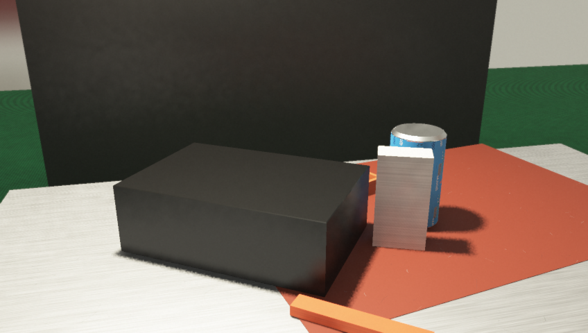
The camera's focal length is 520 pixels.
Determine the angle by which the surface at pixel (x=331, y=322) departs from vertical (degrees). 1
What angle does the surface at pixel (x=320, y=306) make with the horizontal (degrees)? 0
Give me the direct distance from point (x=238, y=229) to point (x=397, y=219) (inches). 7
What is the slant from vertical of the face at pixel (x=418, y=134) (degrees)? 88
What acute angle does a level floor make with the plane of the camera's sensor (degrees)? 70
